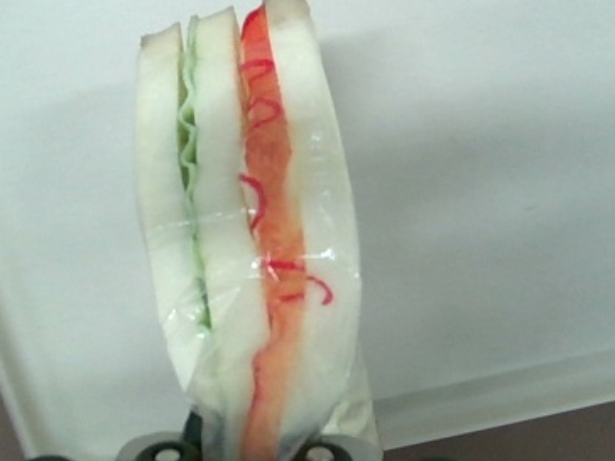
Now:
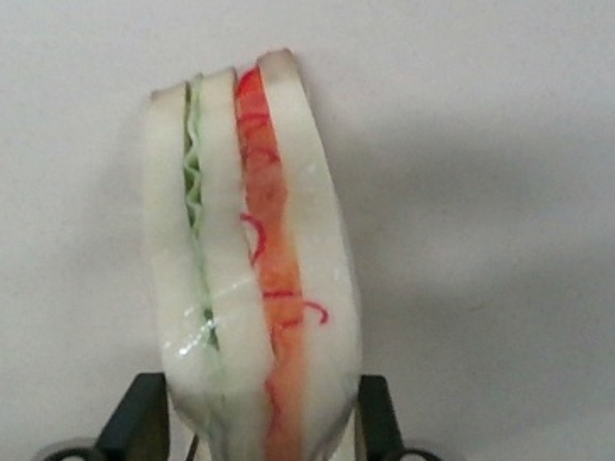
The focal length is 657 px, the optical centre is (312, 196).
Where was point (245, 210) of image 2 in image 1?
moved
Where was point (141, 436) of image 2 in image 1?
on the gripper
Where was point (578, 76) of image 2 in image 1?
out of view
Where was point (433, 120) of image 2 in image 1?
[501, 58]
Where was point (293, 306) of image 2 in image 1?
moved
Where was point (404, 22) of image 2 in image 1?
out of view
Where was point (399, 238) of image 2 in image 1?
[471, 156]
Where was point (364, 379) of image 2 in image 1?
on the gripper
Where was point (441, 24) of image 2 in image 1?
out of view
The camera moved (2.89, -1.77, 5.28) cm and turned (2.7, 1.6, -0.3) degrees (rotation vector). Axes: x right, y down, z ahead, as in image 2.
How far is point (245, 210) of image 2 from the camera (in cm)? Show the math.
Match in image 1: it moved, so can't triangulate
Depth by eye ≈ 15.5 cm
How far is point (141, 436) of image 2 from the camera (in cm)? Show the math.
Match in image 1: it moves with the camera, so can't triangulate
Depth by eye ≈ 13.7 cm
